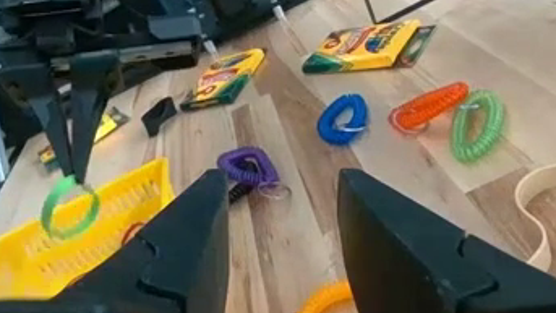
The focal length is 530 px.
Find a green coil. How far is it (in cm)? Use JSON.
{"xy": [472, 124], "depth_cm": 34.8}
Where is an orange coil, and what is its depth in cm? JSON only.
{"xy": [428, 109], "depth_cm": 37.7}
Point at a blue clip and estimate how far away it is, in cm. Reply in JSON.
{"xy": [342, 117], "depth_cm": 43.4}
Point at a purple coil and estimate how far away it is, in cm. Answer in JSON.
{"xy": [243, 166], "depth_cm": 42.2}
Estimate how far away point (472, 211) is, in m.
0.293
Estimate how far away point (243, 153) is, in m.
0.426
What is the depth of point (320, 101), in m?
0.478
